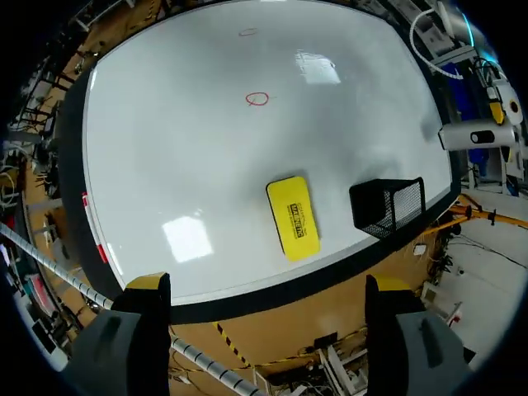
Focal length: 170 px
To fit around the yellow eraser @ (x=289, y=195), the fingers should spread five centimetres.
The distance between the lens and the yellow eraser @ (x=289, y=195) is twenty-one centimetres.
